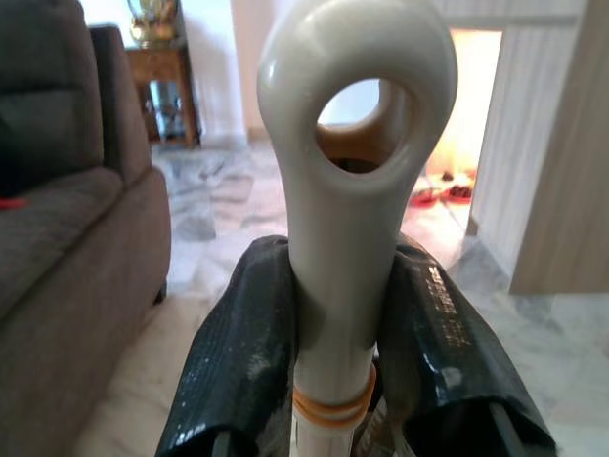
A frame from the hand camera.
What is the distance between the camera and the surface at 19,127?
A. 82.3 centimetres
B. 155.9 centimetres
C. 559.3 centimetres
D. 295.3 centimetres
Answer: A.
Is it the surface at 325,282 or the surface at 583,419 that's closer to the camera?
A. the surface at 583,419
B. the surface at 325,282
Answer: B.
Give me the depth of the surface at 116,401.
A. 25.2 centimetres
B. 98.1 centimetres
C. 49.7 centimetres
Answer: B.
